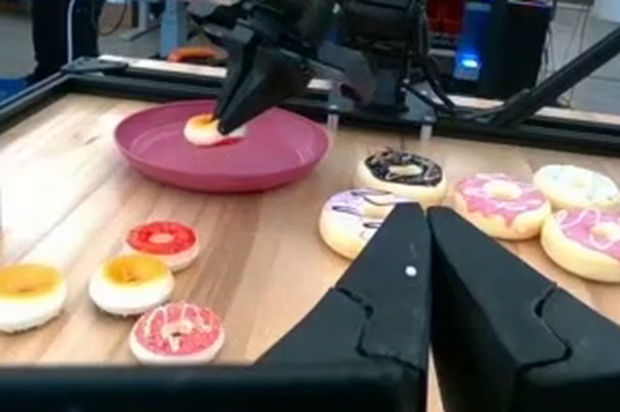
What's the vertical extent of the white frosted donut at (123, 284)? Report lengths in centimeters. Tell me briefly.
It stands 2.1 centimeters high.
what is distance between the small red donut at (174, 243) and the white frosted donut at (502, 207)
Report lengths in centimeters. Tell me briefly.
I'd say 25.9 centimeters.
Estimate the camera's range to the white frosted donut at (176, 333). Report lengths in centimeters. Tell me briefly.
Roughly 35.6 centimeters.
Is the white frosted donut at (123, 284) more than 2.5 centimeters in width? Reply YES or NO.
YES
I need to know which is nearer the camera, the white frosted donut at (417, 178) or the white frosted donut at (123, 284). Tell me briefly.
The white frosted donut at (123, 284), by the look of it.
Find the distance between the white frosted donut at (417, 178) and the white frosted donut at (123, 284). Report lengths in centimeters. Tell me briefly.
I get 25.8 centimeters.
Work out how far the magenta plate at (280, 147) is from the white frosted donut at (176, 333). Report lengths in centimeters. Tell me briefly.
Looks like 30.4 centimeters.
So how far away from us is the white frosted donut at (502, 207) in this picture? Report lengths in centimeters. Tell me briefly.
Its depth is about 54.0 centimeters.
